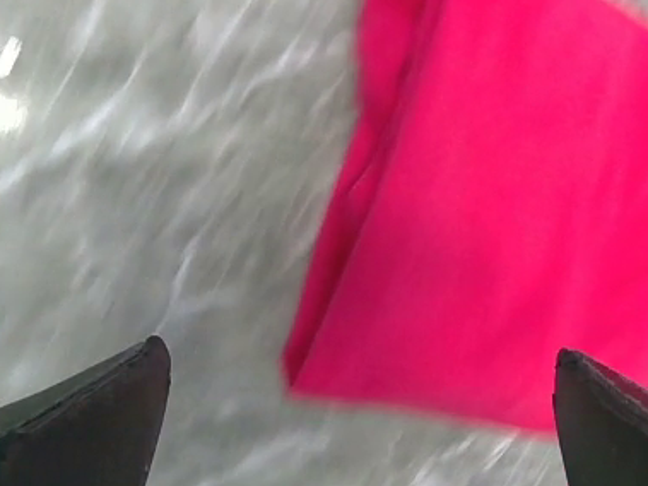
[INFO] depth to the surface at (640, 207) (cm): 31.4
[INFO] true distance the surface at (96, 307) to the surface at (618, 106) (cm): 24.0
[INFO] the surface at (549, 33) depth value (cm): 27.7
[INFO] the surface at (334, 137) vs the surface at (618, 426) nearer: surface at (618, 426)
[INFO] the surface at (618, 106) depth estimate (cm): 30.1
